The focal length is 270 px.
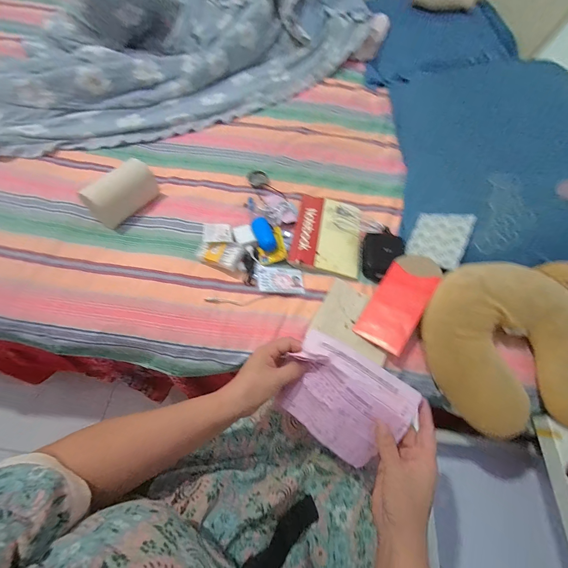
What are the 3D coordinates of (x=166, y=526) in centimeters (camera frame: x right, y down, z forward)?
(-10.5, 21.7, 24.5)

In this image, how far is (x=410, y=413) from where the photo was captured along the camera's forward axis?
336 millimetres

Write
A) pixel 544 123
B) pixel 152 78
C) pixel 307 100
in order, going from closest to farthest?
pixel 544 123 → pixel 152 78 → pixel 307 100

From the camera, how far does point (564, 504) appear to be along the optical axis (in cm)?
39.0

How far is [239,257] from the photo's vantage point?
0.527m

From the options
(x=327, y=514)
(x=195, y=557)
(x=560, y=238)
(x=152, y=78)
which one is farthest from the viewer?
(x=152, y=78)

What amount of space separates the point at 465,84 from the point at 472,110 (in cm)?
11.9

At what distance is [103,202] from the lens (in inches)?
20.43

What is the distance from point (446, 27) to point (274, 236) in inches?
38.27

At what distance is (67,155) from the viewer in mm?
650

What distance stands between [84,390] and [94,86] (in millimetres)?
1011

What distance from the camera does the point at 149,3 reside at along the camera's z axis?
72.9 centimetres

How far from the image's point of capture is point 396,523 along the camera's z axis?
0.281 meters

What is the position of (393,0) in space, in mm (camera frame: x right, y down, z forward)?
(387, -1002, 968)

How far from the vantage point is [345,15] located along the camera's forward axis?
896 mm

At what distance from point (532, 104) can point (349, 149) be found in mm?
446

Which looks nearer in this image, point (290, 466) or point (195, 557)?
point (195, 557)

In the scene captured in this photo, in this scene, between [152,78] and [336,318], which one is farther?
[152,78]

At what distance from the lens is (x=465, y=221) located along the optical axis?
0.526 metres

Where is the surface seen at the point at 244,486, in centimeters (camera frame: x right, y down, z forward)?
(-5.6, 28.3, 38.2)

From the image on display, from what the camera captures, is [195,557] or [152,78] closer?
[195,557]

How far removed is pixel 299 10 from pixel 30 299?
3.470 ft

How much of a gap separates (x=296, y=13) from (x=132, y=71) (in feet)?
1.743
